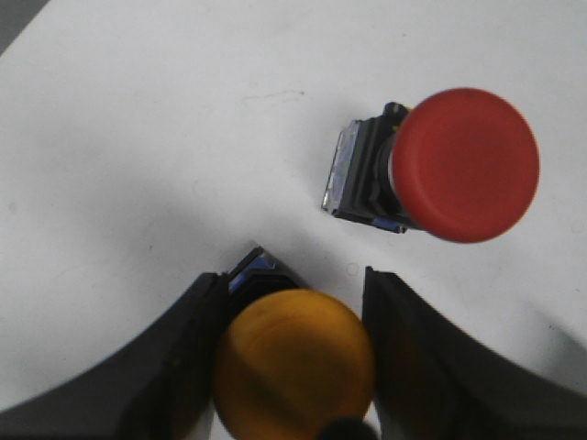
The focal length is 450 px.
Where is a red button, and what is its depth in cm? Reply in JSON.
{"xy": [465, 164], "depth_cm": 11.0}
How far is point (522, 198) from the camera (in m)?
0.11
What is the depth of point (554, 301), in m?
0.20
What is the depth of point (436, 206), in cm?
10.9
